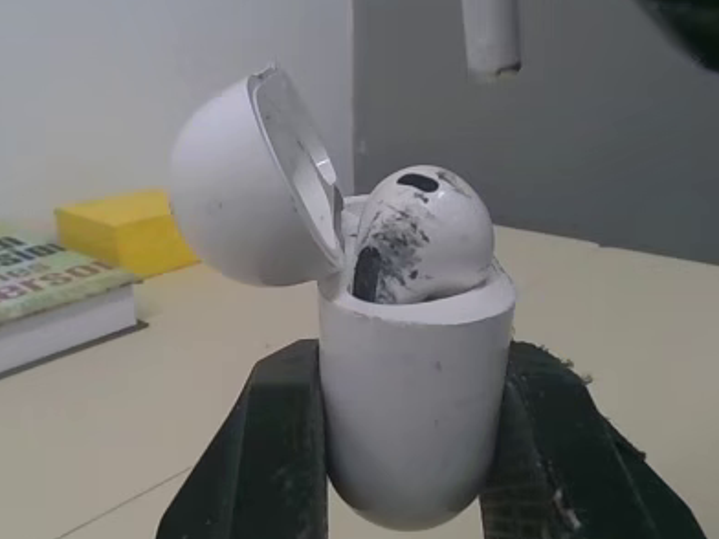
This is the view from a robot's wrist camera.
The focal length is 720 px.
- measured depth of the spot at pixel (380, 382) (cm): 7.1
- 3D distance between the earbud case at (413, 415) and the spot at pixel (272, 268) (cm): 2.0
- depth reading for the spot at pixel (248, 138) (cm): 6.6
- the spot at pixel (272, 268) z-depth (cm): 7.1
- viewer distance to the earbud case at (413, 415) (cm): 7.2
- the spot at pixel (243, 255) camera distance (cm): 7.0
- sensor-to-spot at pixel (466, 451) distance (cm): 7.5
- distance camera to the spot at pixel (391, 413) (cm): 7.2
